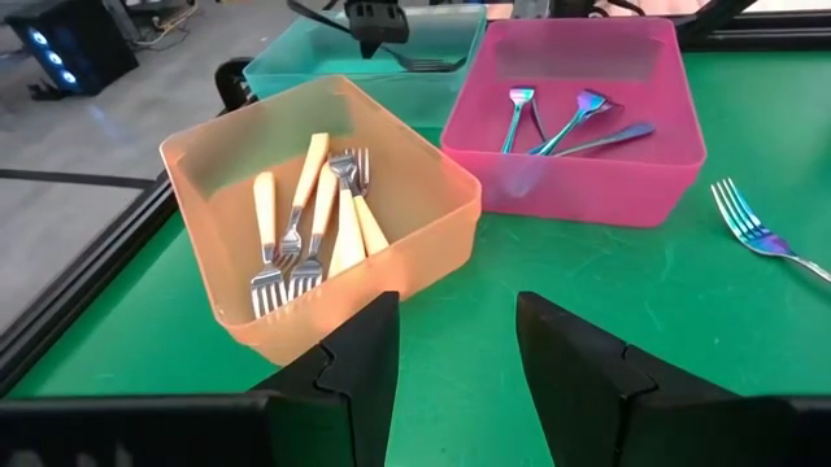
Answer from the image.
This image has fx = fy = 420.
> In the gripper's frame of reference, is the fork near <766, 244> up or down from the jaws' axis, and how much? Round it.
down 0.05 m
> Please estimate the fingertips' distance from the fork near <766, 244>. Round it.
around 0.31 m
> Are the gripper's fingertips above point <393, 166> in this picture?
no
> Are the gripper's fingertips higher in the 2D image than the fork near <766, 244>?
no
